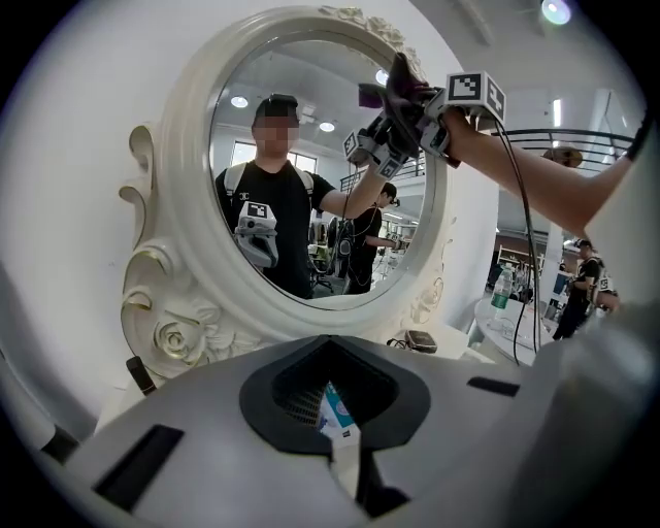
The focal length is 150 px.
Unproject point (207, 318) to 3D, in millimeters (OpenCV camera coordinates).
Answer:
(-139, 64, 145)

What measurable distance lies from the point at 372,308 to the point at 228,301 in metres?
0.232

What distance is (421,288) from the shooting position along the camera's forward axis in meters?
0.331

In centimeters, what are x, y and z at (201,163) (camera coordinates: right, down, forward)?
(-12.2, -9.4, 10.8)

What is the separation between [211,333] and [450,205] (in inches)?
20.69

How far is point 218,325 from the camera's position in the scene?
6.09 inches

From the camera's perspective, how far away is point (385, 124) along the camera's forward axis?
0.254 metres

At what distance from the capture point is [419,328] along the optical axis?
372mm

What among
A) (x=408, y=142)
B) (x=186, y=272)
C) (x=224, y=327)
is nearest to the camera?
(x=186, y=272)

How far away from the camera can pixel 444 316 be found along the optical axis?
493 mm

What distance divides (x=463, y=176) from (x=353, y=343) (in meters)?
0.569

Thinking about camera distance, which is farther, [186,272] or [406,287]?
[406,287]

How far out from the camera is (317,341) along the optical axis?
0.311 ft

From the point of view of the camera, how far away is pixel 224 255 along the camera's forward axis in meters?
0.135

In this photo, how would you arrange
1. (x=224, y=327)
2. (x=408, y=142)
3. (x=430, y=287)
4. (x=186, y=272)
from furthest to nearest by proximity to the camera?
(x=430, y=287) → (x=408, y=142) → (x=224, y=327) → (x=186, y=272)

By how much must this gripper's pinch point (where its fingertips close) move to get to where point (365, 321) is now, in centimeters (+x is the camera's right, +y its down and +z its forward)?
(5.4, 4.7, 14.1)

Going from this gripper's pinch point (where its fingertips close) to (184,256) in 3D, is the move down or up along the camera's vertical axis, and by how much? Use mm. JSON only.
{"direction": "up", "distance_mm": 59}

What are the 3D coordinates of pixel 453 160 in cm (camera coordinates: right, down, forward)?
(21.8, -18.0, 20.1)

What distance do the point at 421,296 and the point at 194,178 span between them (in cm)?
45.9

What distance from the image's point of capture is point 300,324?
0.191 m

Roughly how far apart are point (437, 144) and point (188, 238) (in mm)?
367

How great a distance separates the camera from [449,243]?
0.360 meters

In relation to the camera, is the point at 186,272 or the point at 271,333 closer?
the point at 186,272

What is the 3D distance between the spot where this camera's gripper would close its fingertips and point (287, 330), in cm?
10.0

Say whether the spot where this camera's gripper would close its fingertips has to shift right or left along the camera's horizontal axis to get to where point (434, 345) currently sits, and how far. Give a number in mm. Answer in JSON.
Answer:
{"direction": "right", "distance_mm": 225}

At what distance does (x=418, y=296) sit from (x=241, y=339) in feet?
1.213

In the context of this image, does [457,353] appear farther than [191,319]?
Yes
